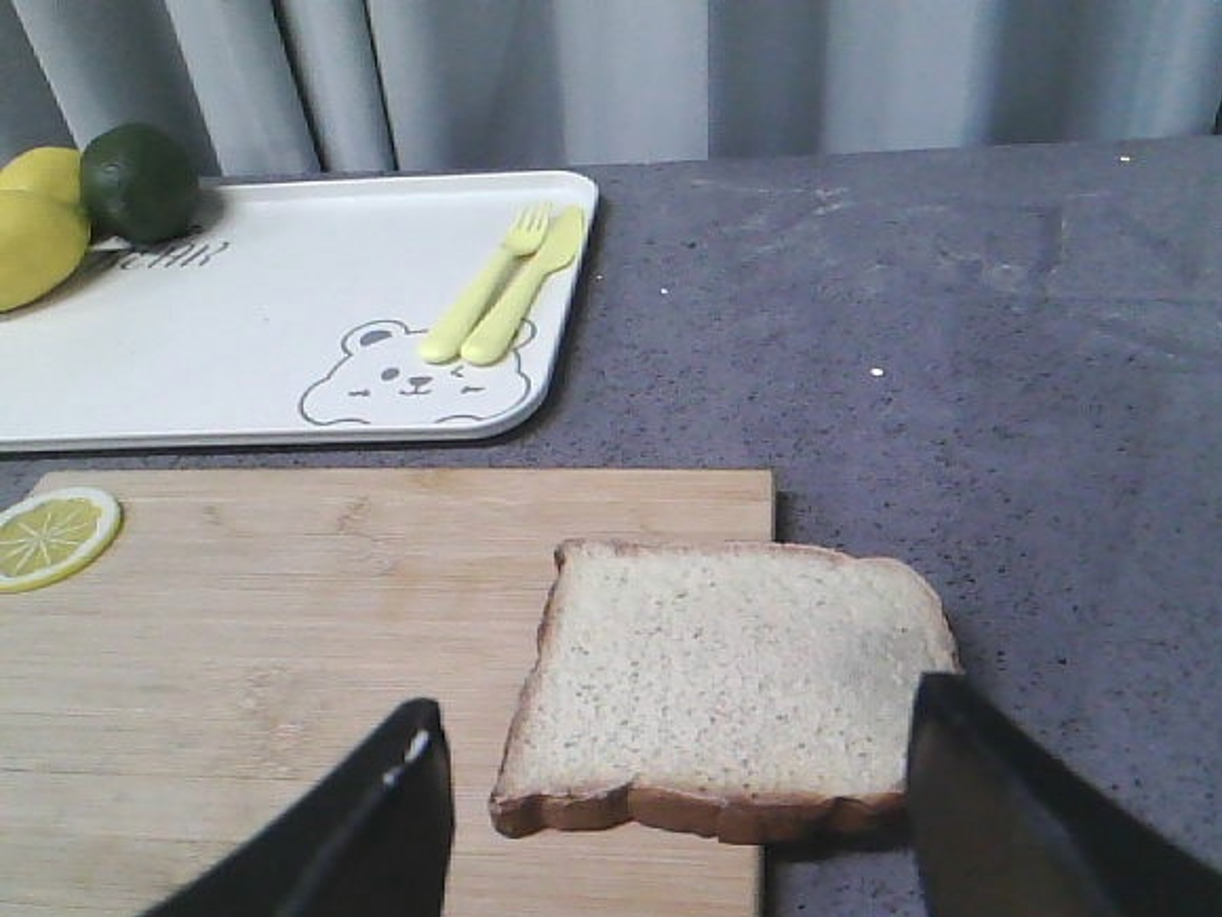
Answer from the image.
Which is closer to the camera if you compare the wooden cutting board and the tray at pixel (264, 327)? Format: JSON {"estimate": "wooden cutting board"}
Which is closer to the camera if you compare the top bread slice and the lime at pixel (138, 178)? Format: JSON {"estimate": "top bread slice"}
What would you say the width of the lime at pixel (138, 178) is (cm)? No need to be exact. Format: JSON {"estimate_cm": 7}
